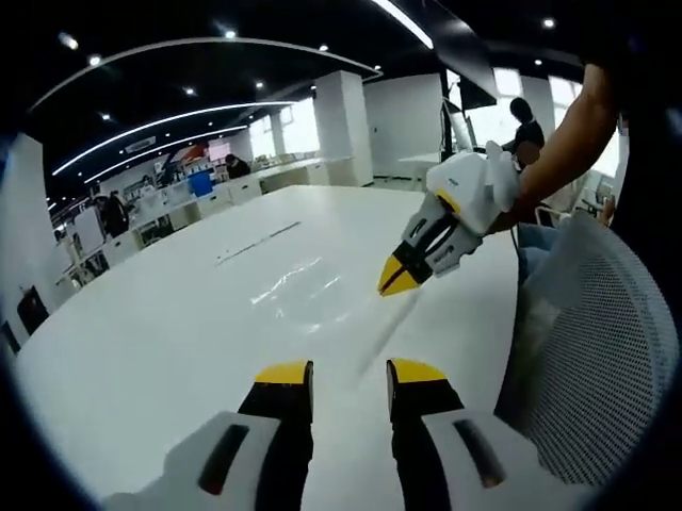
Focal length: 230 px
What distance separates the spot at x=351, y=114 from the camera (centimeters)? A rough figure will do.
about 360 cm
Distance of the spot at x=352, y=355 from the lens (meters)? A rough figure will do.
about 0.24 m
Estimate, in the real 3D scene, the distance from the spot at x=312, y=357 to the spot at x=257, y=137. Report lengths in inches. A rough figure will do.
about 263 in
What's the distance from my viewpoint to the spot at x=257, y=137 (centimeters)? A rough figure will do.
about 539 cm
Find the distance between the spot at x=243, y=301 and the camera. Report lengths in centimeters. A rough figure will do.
about 35 cm
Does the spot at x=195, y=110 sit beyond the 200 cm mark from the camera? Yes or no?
yes
